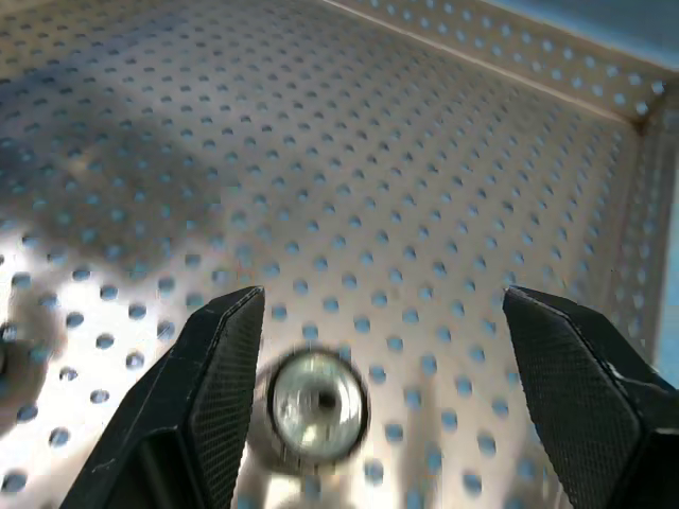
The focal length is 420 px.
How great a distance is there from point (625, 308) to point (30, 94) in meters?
0.318

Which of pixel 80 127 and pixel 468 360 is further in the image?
pixel 80 127

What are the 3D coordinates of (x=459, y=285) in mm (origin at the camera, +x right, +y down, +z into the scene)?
(58, 14, 188)

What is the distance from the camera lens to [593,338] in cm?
7.0

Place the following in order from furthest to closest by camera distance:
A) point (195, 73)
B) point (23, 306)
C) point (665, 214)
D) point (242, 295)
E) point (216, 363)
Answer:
point (195, 73)
point (665, 214)
point (23, 306)
point (242, 295)
point (216, 363)

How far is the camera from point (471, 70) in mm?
308

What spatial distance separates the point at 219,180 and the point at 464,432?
15.5 cm

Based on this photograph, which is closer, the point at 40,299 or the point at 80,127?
the point at 40,299

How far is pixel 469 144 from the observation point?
252 mm

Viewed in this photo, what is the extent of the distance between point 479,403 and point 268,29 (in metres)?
0.287

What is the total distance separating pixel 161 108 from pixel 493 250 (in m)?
0.195

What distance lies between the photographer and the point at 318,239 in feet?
0.631

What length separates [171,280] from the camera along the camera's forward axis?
170 mm

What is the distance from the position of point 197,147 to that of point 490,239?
0.157m

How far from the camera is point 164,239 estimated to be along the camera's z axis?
18.1 cm

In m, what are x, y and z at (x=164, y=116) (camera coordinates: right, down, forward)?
(-0.093, -0.077, 0.230)

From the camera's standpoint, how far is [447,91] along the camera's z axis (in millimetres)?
285

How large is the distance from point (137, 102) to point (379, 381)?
0.200 meters

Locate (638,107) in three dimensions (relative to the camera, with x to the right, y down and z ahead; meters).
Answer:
(0.219, -0.106, 0.294)

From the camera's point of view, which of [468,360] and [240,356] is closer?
[240,356]

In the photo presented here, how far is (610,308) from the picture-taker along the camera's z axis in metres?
0.187

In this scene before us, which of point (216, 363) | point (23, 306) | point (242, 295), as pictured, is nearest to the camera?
point (216, 363)

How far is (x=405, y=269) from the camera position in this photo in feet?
0.620
